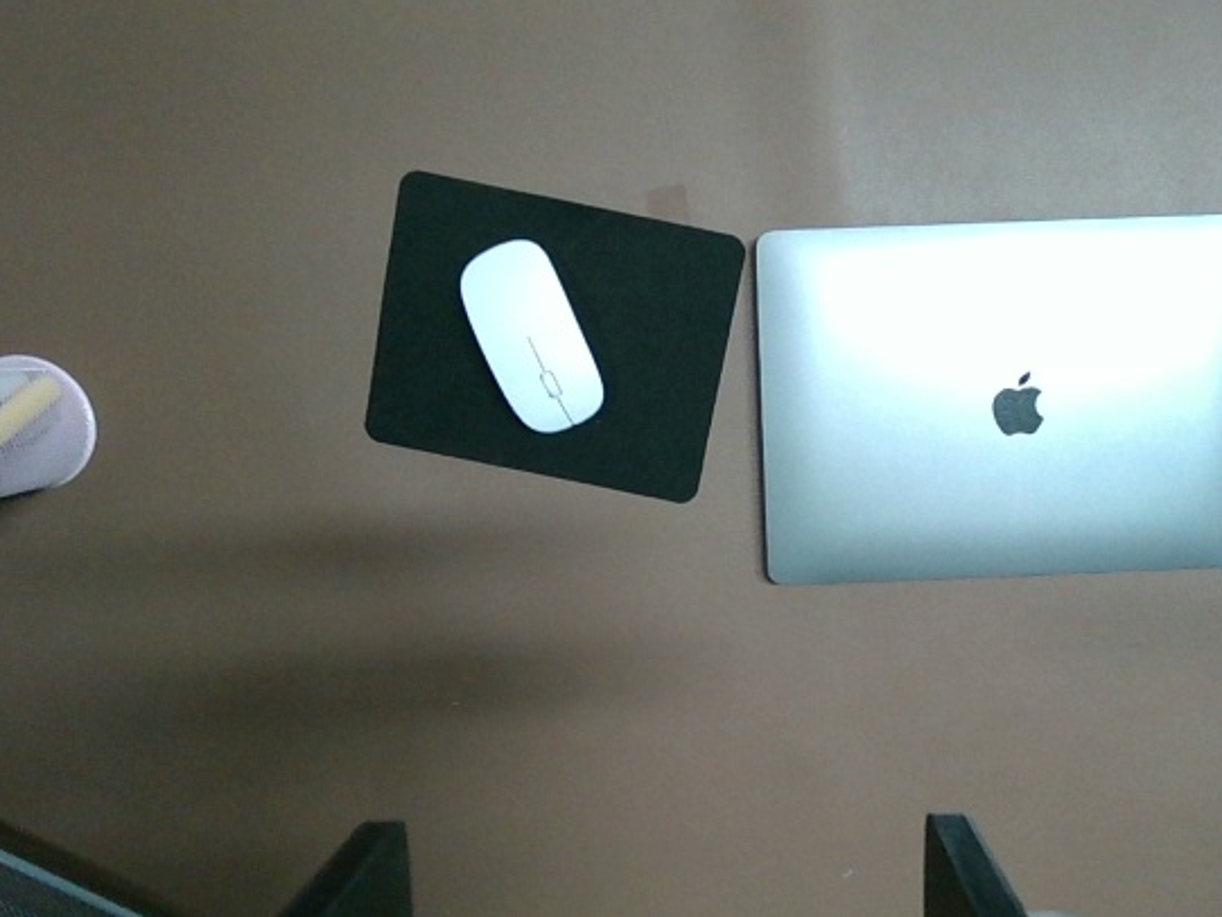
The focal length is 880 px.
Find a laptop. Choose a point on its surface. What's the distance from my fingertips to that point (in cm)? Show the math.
Where the fingertips would meet: at (672, 837), depth: about 16.4 cm
Laptop: at (1004, 396), depth: about 52.3 cm
Forward = object depth - fingertip depth = 52.3 - 16.4 = 35.9 cm
Right of the fingertips: about 17.6 cm
Down from the fingertips: about -12.8 cm
Straight-line distance = sqrt(forward^2 + right^2 + down^2) = sqrt(35.9^2 + 17.6^2 + (-12.8)^2) = 42.0 cm
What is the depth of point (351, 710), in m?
0.559
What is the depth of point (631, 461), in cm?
53.4
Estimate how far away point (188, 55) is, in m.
0.500
